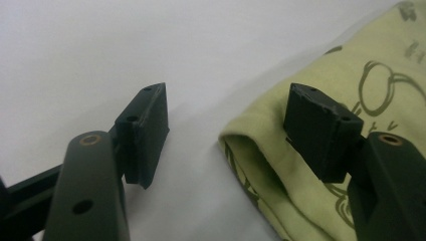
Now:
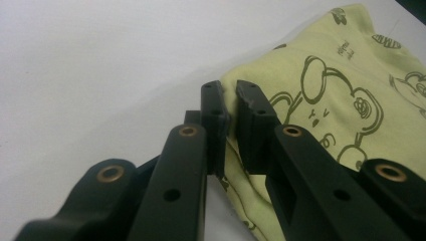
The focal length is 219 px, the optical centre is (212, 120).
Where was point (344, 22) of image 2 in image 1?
[413, 18]
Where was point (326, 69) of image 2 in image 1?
[392, 75]
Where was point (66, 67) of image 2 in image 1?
[111, 68]
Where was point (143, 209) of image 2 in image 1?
on the gripper
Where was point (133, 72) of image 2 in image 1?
[174, 74]
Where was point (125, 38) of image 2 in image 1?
[167, 38]
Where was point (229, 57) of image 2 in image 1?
[274, 58]
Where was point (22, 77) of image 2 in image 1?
[71, 78]
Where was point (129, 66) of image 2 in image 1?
[171, 67]
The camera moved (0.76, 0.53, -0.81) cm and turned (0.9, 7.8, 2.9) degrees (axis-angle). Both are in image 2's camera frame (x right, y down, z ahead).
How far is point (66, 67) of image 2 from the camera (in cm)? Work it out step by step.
In image 1: (111, 68)
Lens distortion: small
Without the rotation = (111, 68) rotated by (-0.9, -7.8, -2.9) degrees = (70, 74)
Disparity in y = 74 - 67 = 7 px, too small to triangulate
Estimated depth ≈ 12.0 cm
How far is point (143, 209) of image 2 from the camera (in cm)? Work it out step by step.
In image 1: it moves with the camera, so can't triangulate
Estimated depth ≈ 5.0 cm
